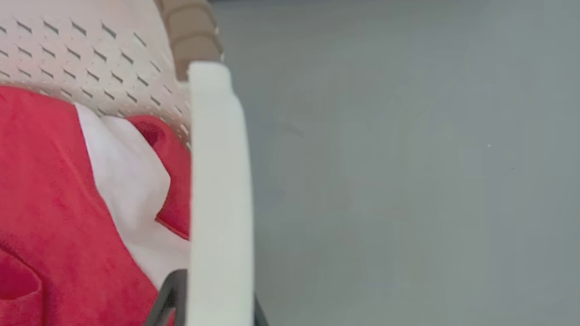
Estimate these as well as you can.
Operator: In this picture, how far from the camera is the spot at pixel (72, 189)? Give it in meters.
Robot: Around 0.150 meters
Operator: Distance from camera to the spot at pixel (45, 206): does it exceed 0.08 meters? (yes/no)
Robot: Yes
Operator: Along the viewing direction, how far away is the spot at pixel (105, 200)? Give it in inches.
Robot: Around 5.9 inches
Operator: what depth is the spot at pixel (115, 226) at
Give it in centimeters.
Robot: Around 14.9 centimeters
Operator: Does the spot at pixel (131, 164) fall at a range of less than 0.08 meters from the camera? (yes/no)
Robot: No
